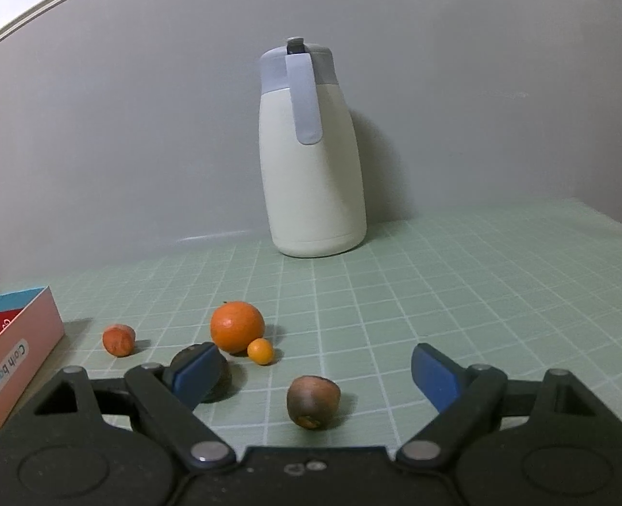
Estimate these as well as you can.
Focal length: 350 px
**Tell which is farther away: the spot at pixel (512,130) or the spot at pixel (503,362).**
It's the spot at pixel (512,130).

**Is distance camera to the spot at pixel (68,274) smaller than 100 centimetres? Write 1 for yes and 0 for no.**
1

**What depth does the camera see the spot at pixel (71,95) at?**
Looks like 50.1 centimetres.

**Does the spot at pixel (412,256) or the spot at pixel (202,71) sit farther from the camera?**
I'd go with the spot at pixel (202,71).

**How far away does the spot at pixel (499,234) sit from the point where this was shot?**
Roughly 44.7 centimetres from the viewpoint.

